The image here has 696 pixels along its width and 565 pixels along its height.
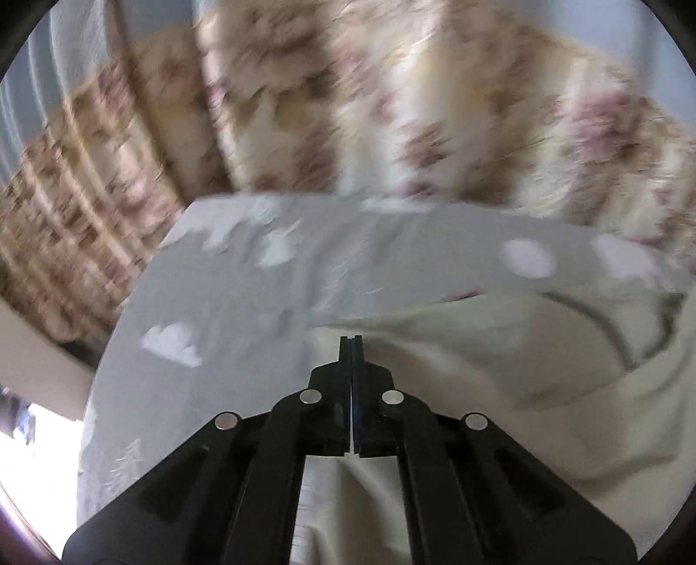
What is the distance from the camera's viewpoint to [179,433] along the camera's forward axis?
14.9 centimetres

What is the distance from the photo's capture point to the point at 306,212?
0.284 metres

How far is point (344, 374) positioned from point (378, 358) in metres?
0.080

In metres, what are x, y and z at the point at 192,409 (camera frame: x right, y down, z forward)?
(-0.118, 0.099, 0.162)

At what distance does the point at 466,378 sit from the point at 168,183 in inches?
16.21

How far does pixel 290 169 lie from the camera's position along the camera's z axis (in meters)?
0.349

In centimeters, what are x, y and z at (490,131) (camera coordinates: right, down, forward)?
(16.7, -17.4, 24.9)

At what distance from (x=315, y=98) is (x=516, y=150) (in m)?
0.297

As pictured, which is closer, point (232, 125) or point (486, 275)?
point (486, 275)

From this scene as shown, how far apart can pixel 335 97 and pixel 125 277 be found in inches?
22.45

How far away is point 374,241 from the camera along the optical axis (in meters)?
0.250

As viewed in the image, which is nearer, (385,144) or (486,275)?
(486,275)

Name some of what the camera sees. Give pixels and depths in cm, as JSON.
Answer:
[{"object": "grey sheet", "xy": [239, 304], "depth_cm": 21.7}, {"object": "large cream garment", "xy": [500, 391], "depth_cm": 15.0}]

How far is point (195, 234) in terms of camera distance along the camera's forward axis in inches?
11.05

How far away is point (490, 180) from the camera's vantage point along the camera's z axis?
337 mm

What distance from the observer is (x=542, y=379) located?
0.150 metres

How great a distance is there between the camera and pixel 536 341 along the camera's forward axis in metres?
0.169

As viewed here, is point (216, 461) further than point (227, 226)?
No
